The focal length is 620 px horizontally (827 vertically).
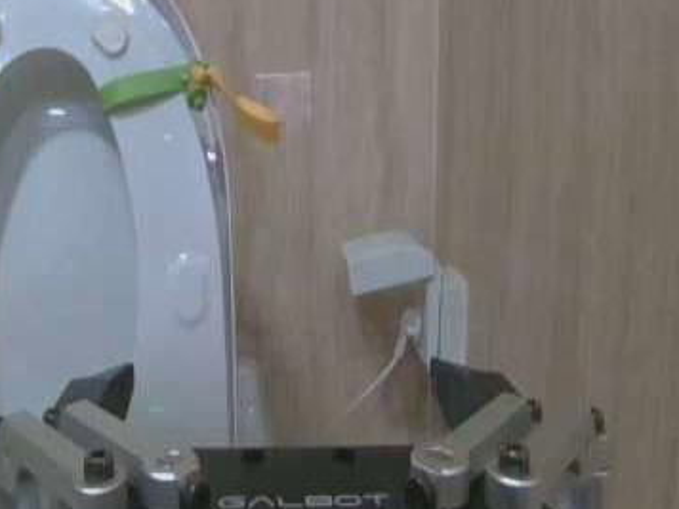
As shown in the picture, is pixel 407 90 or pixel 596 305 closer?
pixel 596 305

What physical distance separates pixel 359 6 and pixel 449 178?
0.232 m

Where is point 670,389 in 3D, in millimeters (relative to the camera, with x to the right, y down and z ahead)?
(220, 67, 452)

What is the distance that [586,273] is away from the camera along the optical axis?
0.554m

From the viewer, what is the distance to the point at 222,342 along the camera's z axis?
0.561 metres

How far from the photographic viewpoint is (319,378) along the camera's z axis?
0.963 metres

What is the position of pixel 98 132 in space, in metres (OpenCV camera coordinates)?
(-0.255, -0.096, 0.616)

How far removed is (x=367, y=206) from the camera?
3.124 ft

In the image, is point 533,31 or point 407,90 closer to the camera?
point 533,31

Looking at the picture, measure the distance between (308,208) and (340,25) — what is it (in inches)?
8.34

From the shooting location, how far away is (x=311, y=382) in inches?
37.86

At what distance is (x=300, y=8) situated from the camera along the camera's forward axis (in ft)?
2.960

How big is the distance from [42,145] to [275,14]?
1.323ft

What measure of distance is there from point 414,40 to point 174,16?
43.5 centimetres

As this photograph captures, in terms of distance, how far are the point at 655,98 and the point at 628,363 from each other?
14.9cm

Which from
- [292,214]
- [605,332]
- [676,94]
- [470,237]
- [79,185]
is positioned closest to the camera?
[676,94]

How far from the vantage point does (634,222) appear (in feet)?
1.598

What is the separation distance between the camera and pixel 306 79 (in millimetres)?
917

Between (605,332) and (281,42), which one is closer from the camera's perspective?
(605,332)

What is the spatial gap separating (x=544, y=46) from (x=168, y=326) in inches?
16.30

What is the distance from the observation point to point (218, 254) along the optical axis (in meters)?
0.569

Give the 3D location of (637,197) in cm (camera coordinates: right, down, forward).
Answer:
(21.8, -3.3, 48.4)

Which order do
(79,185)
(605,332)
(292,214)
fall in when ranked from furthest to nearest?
(292,214) > (79,185) > (605,332)
